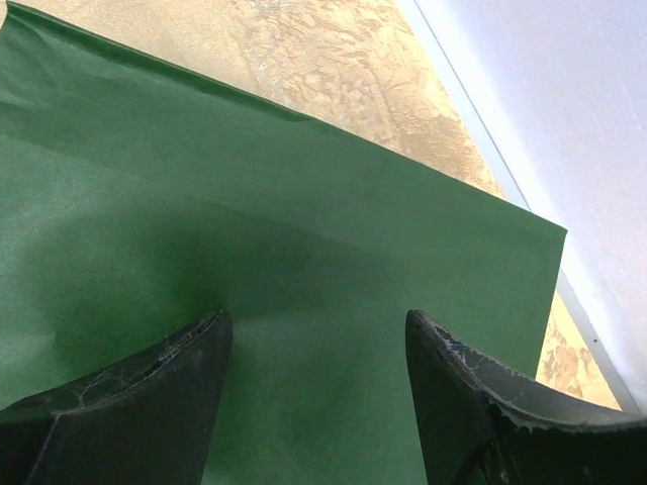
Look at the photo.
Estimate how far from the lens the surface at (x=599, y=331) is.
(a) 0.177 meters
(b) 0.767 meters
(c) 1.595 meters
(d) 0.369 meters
d
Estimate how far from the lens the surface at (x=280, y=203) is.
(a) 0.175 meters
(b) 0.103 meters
a
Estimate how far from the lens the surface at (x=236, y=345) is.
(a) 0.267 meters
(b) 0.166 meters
b
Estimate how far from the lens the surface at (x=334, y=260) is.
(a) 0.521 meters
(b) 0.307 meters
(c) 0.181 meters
c
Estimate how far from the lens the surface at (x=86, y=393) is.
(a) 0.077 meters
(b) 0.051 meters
a
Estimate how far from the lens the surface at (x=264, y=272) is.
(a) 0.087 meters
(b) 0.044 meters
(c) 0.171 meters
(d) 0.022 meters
c
